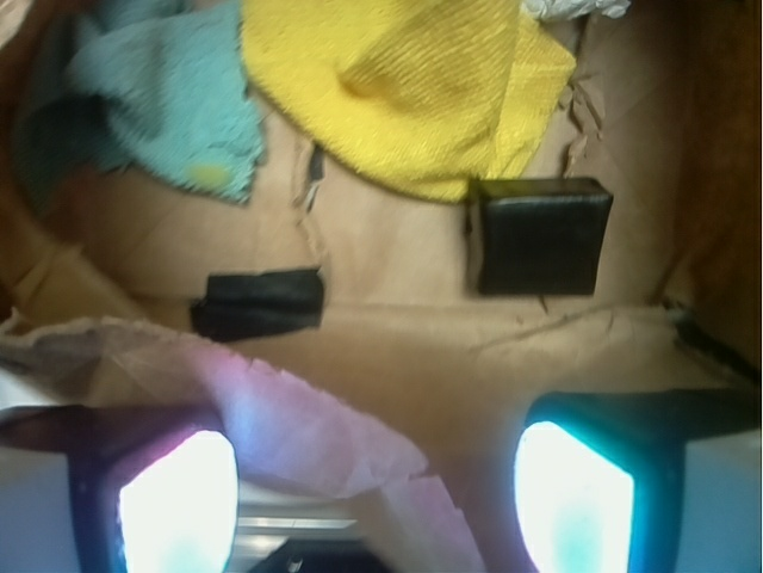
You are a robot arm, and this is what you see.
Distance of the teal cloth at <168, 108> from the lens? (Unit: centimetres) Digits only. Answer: 13.6
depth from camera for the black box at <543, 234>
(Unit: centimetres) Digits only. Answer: 13.5
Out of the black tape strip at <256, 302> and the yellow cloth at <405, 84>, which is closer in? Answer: yellow cloth
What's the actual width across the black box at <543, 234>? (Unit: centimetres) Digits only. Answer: 4.7
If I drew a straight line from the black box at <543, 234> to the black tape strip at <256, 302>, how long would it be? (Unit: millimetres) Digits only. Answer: 109
